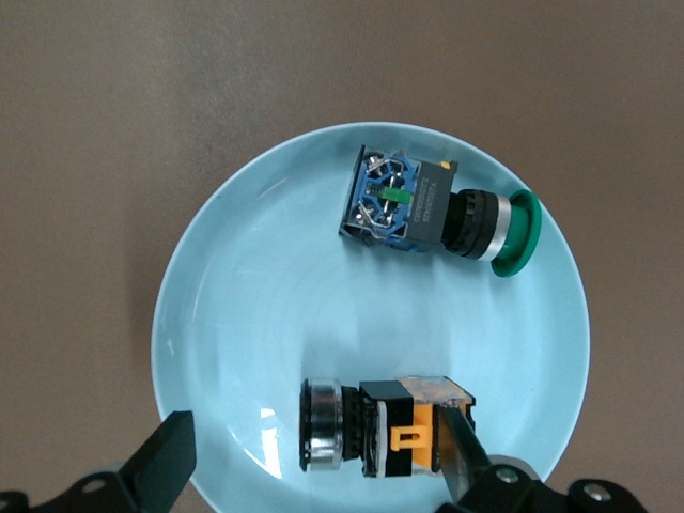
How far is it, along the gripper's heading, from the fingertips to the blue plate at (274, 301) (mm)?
20 mm

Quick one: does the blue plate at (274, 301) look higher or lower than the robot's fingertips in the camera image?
higher

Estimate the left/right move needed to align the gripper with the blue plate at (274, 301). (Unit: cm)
left: 2.1 cm

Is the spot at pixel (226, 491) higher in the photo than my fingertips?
no

